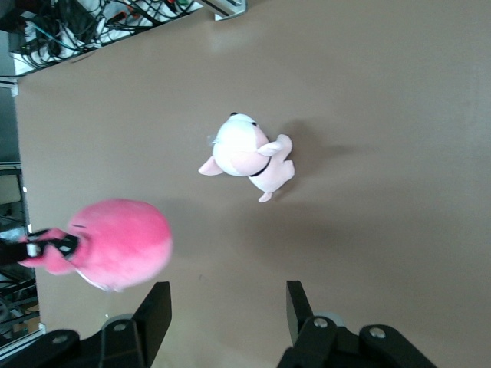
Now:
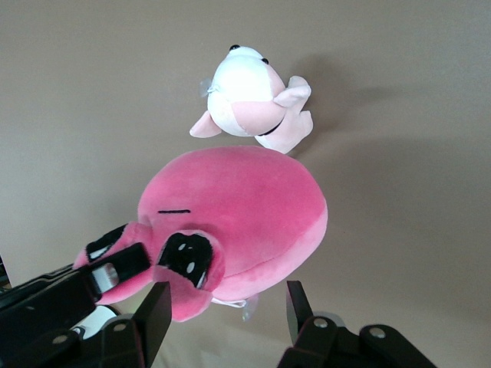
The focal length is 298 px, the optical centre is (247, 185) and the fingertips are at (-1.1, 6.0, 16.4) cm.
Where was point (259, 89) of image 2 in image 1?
[248, 143]
